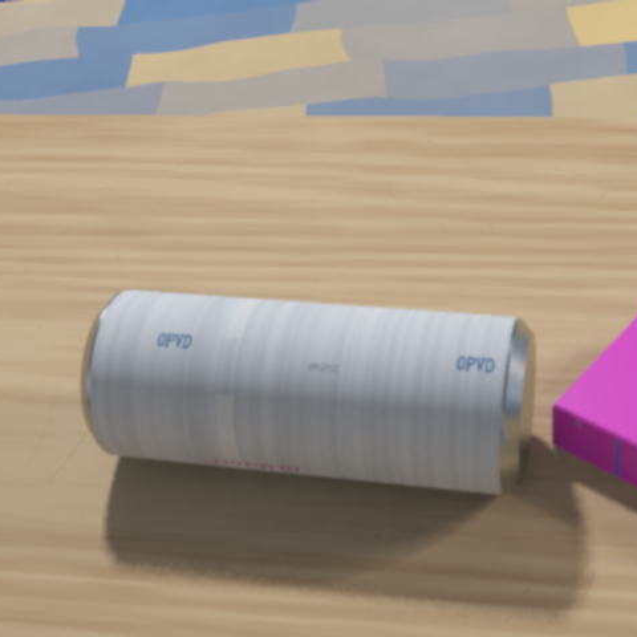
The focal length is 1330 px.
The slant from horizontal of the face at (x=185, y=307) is 12 deg.
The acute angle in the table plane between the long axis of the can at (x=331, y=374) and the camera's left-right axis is 13 deg.
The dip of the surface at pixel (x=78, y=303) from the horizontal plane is 0 deg.
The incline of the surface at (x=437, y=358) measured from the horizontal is 18 deg.
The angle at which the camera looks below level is 42 deg.
